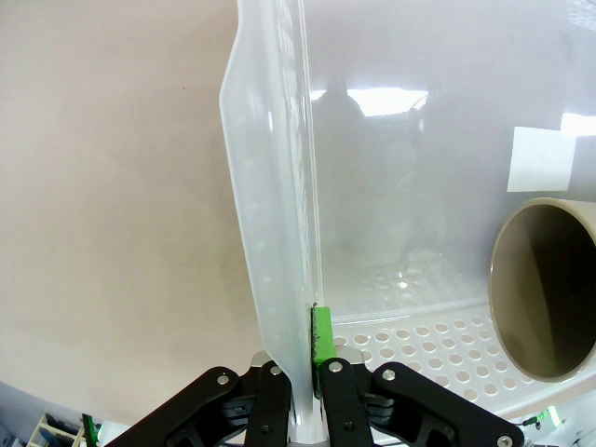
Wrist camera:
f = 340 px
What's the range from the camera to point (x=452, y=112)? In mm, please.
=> ~145 mm.
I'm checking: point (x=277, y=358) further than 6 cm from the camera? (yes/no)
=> Yes.
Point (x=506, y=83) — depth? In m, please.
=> ~0.135 m.
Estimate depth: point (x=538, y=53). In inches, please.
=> ~5.0 in.
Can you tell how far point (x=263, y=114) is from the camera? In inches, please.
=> ~2.9 in.
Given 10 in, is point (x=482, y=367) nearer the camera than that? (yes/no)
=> Yes.
